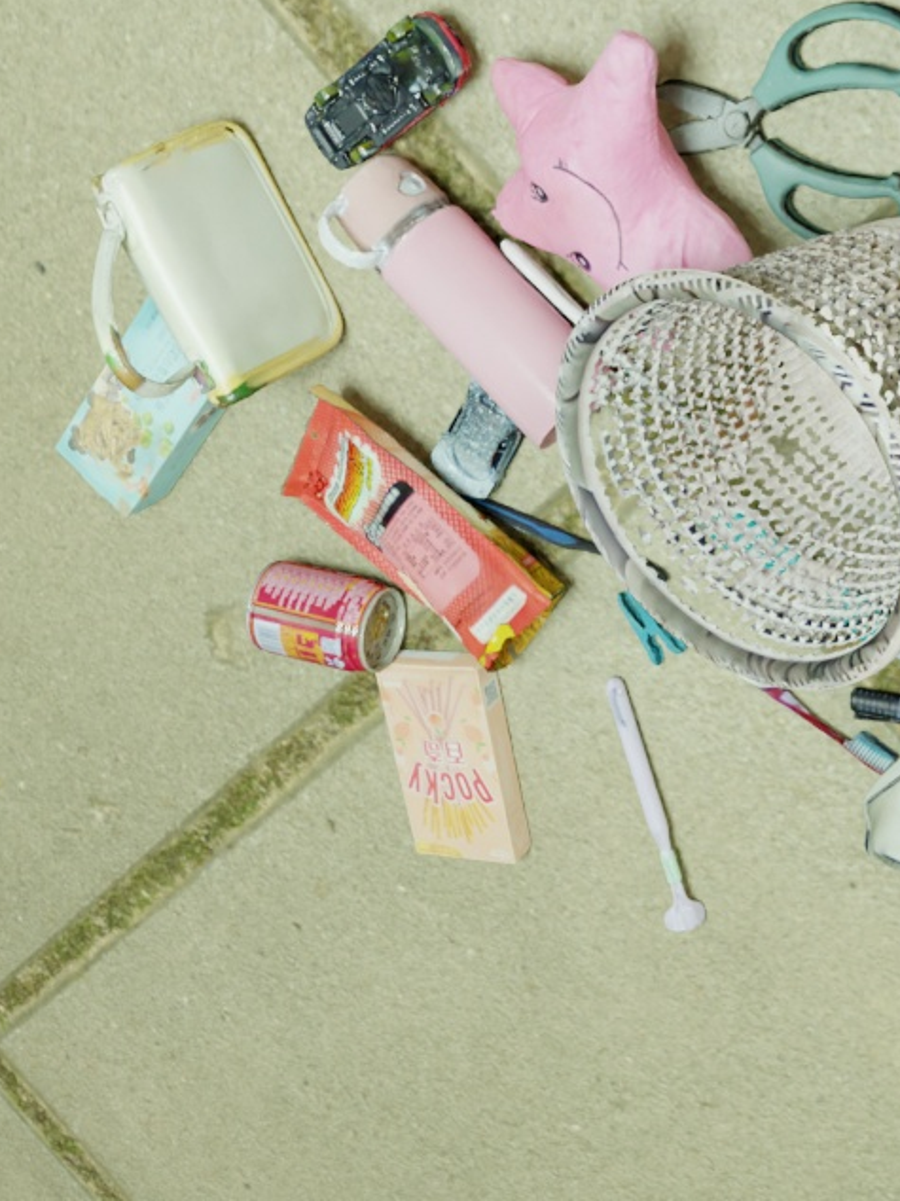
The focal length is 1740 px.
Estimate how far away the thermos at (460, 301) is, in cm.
104.9
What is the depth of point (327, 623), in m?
1.175
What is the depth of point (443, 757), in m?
1.220
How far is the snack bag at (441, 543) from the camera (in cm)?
115.0
